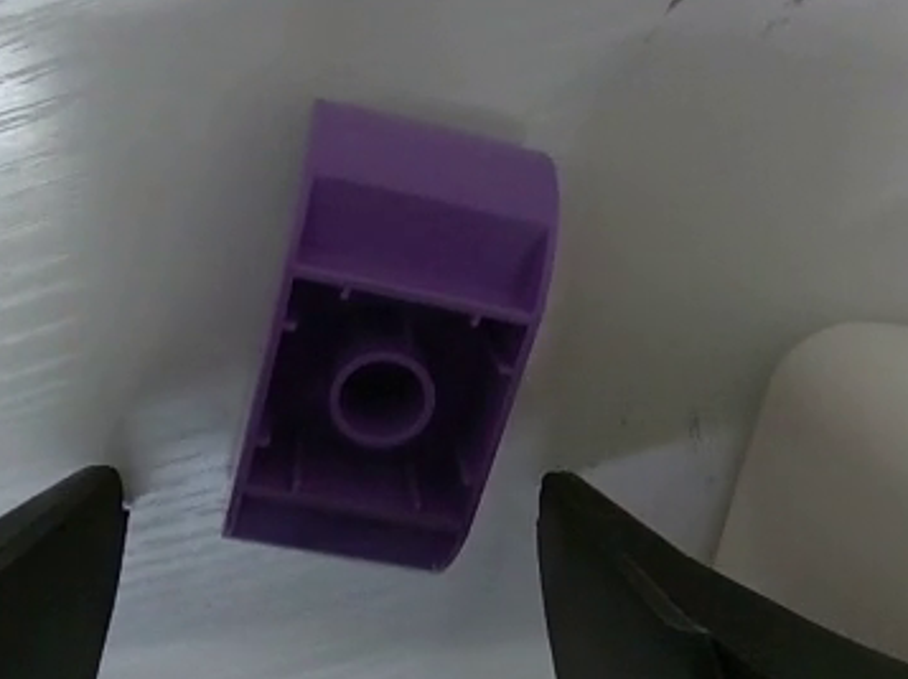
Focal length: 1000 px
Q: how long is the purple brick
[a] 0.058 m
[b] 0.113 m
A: [a]
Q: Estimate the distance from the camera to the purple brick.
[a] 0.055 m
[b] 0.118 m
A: [b]
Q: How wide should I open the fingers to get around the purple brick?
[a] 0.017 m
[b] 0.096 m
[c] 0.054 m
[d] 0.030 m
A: [d]
